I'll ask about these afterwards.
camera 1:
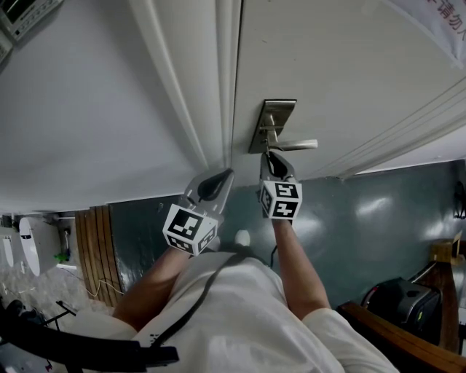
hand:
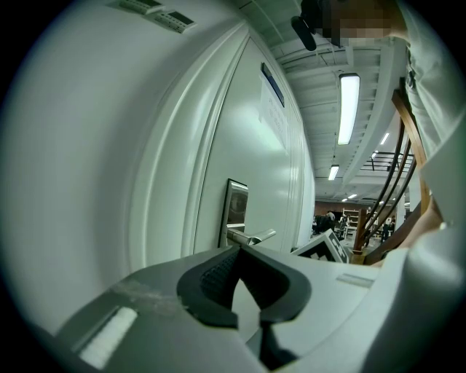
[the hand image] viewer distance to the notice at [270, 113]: 408 mm
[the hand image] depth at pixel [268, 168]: 402 mm
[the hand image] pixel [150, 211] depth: 114 mm
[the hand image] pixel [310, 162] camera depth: 1655 mm
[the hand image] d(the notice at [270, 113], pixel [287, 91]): 579 mm
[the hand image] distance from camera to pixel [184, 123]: 144 mm
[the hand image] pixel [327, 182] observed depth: 3058 mm
